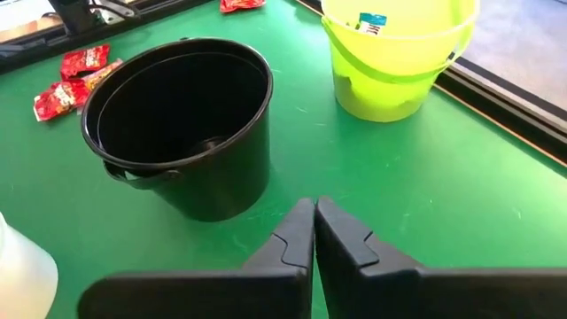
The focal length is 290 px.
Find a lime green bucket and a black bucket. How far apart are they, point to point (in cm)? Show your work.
Lime green bucket: at (388, 65), depth ≈ 26.2 cm
Black bucket: at (174, 122), depth ≈ 30.2 cm
Difference across the image ≈ 21.7 cm
Depth difference = 30.2 - 26.2 = 4.0 cm
Straight-line distance = √(difference across the image² + depth difference²) = √(21.7² + 4.0²) = 22.1 cm
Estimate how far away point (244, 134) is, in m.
0.19
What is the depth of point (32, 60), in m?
0.47
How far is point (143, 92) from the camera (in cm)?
26.6
